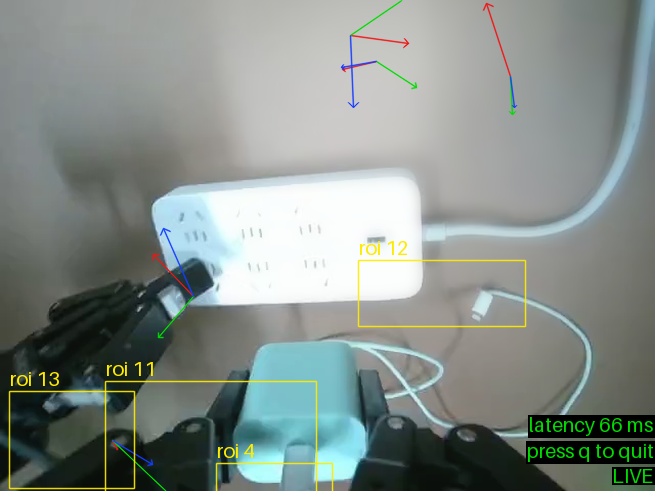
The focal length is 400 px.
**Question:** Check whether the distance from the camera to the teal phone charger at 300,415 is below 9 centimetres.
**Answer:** No.

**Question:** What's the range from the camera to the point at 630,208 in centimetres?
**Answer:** 26.7 centimetres.

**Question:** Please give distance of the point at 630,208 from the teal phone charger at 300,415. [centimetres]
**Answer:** 27.0 centimetres.

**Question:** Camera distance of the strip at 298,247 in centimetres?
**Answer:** 27.1 centimetres.

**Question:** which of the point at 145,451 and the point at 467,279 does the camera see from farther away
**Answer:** The point at 467,279.

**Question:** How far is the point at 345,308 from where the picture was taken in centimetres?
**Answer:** 32.0 centimetres.

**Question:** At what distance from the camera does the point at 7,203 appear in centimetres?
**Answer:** 31.1 centimetres.

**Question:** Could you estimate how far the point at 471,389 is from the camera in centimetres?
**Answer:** 33.9 centimetres.

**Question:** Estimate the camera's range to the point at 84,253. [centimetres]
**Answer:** 32.2 centimetres.

